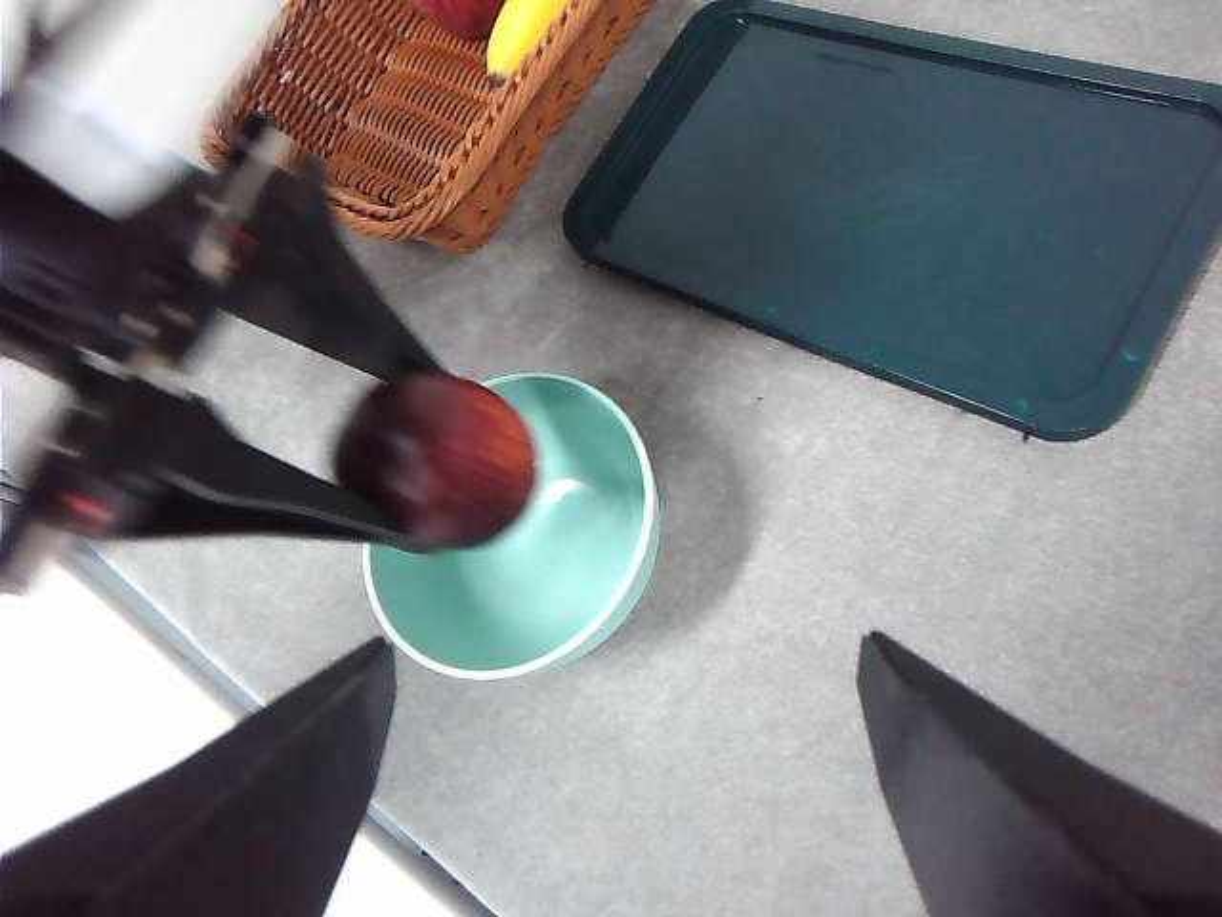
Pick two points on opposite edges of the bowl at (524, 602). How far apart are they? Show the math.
Real span: about 11.4 cm
Opposite edges: (431, 668), (622, 412)
Span in the image = sqrt((622 - 431)^2 + (668 - 412)^2) = 319 px
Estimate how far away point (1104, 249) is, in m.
0.334
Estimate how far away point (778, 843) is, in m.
0.299
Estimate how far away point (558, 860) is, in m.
0.322
